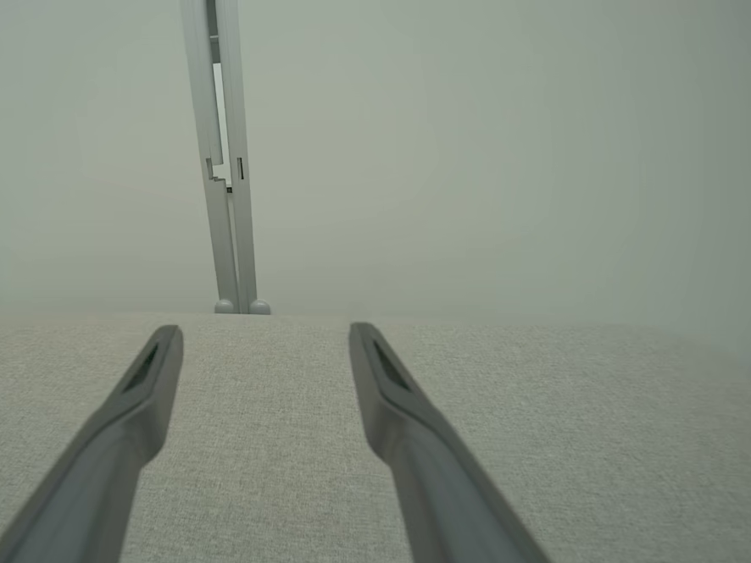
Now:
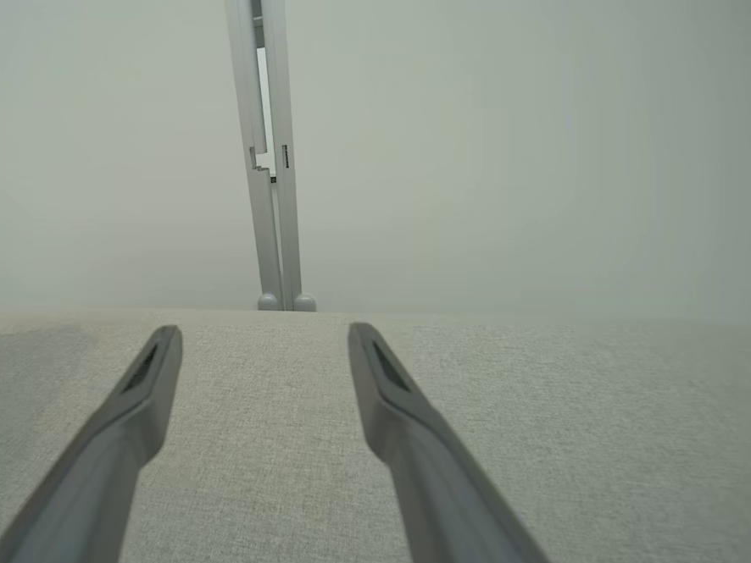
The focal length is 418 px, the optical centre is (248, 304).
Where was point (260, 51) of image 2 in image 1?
[216, 66]
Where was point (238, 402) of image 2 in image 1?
[187, 394]
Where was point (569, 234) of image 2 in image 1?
[496, 244]
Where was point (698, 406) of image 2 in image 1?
[587, 391]
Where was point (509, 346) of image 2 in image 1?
[433, 342]
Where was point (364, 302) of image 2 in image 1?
[315, 307]
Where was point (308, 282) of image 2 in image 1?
[263, 288]
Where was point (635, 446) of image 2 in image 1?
[530, 424]
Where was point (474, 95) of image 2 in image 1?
[411, 117]
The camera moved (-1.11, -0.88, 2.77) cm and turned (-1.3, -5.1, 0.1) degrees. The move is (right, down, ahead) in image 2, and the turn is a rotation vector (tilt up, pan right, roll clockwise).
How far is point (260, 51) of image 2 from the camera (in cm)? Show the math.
Match in image 1: (216, 66)
Lens distortion: small
Without the rotation = (216, 66) rotated by (1.3, 5.1, -0.1) degrees = (253, 54)
Parallax in x = 253 - 260 = -7 px, too small to triangulate
Depth ~ 60.6 cm
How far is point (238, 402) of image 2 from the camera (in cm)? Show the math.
Match in image 1: (187, 394)
Lens distortion: small
Without the rotation = (187, 394) rotated by (1.3, 5.1, -0.1) degrees = (225, 383)
Parallax in y = 383 - 402 = -19 px
Pixels from centre = 383 - 304 = 79 px
Depth = (focal length * move down - pixels from centre * move ahead) / parallax = (418 * (-0.88) - 79 * 2.77) / (-19) = (-367.84 - 218.83) / (-19) = -586.67 / (-19) = 30.9 cm
